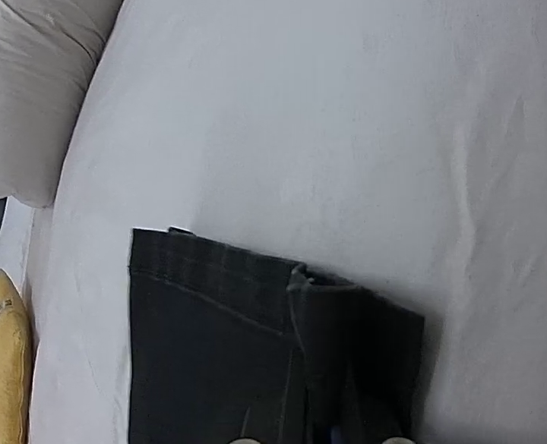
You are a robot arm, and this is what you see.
Input: I'd like to know which is nearer the camera: the bed at pixel 429,52 or the yellow cushion at pixel 7,363. Use a full sentence.
Output: Between the bed at pixel 429,52 and the yellow cushion at pixel 7,363, the one more in the foreground is the bed.
Input: Determine the distance from the yellow cushion at pixel 7,363 to the jeans at pixel 239,341. Use a full sentence.
Output: As the crow flies, the yellow cushion at pixel 7,363 to the jeans at pixel 239,341 is 92.0 cm.
Input: Depth estimate for the jeans at pixel 239,341, please. Use a full sentence.
Output: By my estimate, the jeans at pixel 239,341 are 17.7 cm from the camera.
Input: From the camera, how far is the white pillow at pixel 26,75? Use a full sentence.
Output: The white pillow at pixel 26,75 appears at a camera distance of 76.8 cm.
Input: Any idea how far the white pillow at pixel 26,75 is from the bed at pixel 429,52? Use a full sentence.
Output: Going straight from the white pillow at pixel 26,75 to the bed at pixel 429,52 covers 84.9 cm.
Input: Report the depth value at the point at 107,420. Use a full sentence.
Output: The estimated depth of the point at 107,420 from the camera is 34.2 cm.
Input: Under 12 cm from the camera, the point at 335,26? Write 1 for yes and 0 for no.
Output: 0
Input: What's farther from the viewpoint: the point at 122,53 or the point at 82,426? Use a full sentence.
Output: Between the point at 82,426 and the point at 122,53, the one that lies farther from the camera is the point at 122,53.
